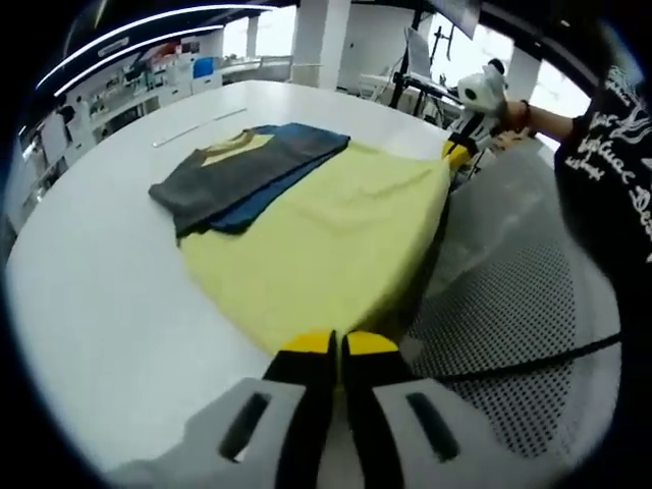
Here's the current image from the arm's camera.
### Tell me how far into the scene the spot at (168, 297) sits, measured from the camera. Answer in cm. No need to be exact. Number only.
15

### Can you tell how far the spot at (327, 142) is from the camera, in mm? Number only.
353

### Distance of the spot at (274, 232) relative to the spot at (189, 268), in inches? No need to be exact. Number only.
4

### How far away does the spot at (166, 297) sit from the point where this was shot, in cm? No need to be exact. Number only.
15

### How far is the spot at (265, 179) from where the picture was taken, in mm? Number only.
260

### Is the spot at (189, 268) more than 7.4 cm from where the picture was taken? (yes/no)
yes

